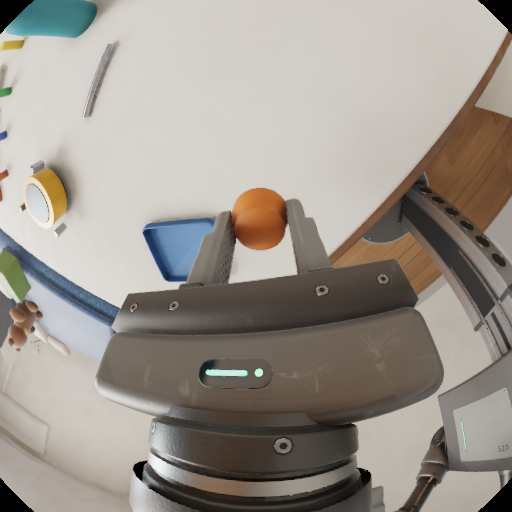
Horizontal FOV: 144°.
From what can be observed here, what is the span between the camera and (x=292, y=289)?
0.204ft

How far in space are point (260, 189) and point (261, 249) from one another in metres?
0.042

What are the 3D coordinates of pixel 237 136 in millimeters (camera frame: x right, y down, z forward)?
(-22, -141, 212)

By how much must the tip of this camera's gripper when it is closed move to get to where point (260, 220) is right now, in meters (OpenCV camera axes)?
(0.000, 0.007, -0.024)

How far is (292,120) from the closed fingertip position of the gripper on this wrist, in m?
0.140

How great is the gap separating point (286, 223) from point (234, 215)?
1.48 inches

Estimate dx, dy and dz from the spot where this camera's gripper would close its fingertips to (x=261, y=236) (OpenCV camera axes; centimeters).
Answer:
(0.0, 1.7, -1.6)

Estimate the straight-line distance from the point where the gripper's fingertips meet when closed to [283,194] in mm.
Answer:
126

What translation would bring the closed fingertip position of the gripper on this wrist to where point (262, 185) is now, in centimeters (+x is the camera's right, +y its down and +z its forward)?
(0.5, -6.1, 10.3)

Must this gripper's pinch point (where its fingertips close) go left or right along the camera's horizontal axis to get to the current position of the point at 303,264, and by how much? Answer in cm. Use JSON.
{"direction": "right", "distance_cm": 1.8}

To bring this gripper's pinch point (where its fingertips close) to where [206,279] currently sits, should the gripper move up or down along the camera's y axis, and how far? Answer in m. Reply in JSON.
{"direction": "down", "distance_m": 0.041}

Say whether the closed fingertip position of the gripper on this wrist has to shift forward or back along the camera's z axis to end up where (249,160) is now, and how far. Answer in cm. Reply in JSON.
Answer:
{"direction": "forward", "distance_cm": 8.2}

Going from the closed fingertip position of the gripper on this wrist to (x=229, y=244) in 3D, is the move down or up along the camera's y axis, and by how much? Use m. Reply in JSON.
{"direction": "down", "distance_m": 0.022}

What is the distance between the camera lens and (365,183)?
24.1cm

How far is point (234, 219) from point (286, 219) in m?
0.037

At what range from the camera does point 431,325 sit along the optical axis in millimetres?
1521

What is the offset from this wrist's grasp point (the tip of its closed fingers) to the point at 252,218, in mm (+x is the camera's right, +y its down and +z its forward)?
(-5, 6, -24)

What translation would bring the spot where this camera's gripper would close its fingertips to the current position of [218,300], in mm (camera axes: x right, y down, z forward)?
(-16, 44, -84)

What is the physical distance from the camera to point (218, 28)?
0.393ft

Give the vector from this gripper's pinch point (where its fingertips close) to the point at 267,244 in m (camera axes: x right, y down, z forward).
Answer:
(0.004, 0.022, -0.012)
